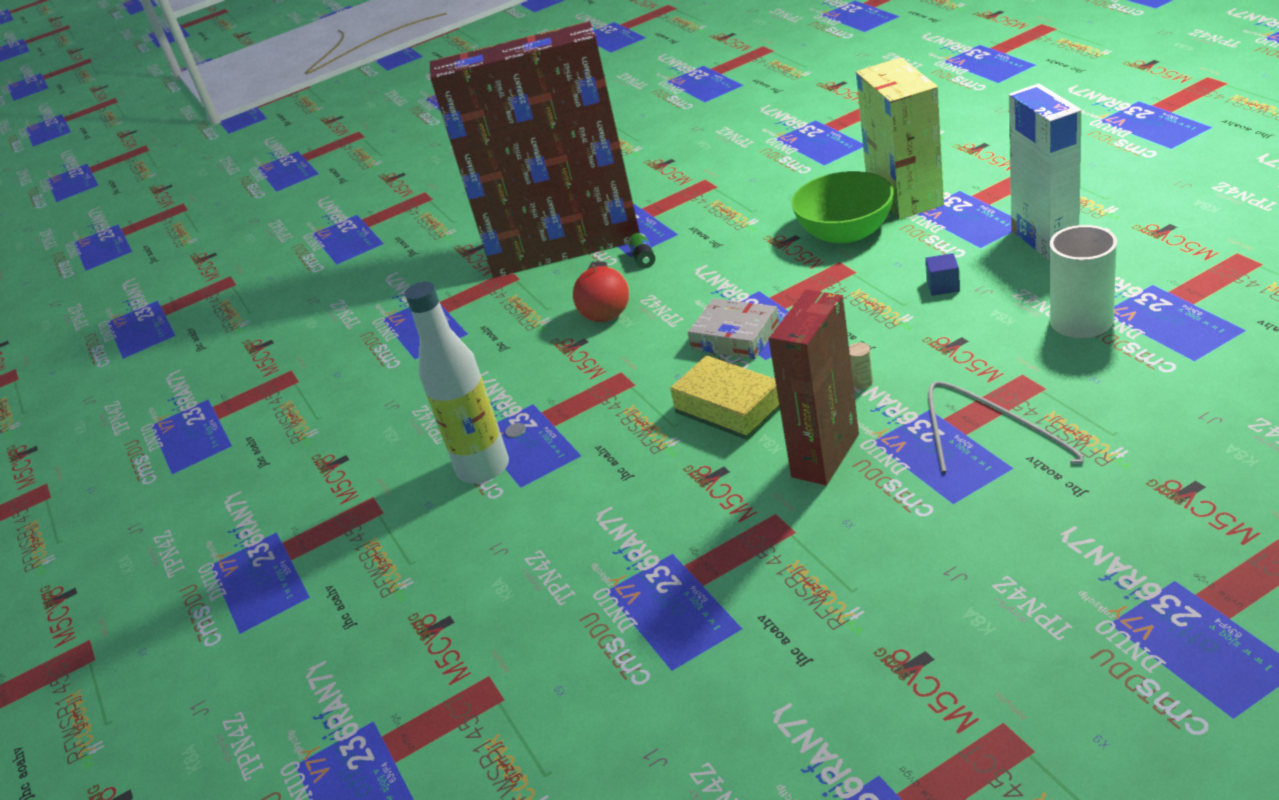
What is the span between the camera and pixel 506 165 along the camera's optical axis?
159.9 cm

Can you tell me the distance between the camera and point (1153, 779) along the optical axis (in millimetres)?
932

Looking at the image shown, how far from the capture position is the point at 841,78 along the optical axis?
196.5 centimetres

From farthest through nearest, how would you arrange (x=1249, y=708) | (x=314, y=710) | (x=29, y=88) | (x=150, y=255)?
1. (x=29, y=88)
2. (x=150, y=255)
3. (x=314, y=710)
4. (x=1249, y=708)

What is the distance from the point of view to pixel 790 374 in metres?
1.176

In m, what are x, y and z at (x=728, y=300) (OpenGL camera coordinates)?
(0.106, 0.118, -1.492)

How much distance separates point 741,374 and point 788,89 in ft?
2.543

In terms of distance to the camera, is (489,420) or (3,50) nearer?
(489,420)

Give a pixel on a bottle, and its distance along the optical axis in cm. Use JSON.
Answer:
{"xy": [456, 392], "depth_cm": 128.4}

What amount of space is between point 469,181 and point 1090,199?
77.7cm

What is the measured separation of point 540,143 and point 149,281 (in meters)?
0.690

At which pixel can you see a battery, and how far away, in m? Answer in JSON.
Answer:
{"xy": [641, 250], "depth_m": 1.622}

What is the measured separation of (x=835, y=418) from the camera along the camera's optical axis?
1.234m

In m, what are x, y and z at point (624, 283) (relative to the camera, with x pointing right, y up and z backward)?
(-0.019, 0.142, -1.531)

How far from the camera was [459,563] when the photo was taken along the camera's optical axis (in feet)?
4.145

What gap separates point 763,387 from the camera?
4.372 ft

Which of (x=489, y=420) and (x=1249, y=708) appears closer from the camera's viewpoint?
(x=1249, y=708)

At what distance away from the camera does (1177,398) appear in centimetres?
124.8

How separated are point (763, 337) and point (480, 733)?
1.898 ft
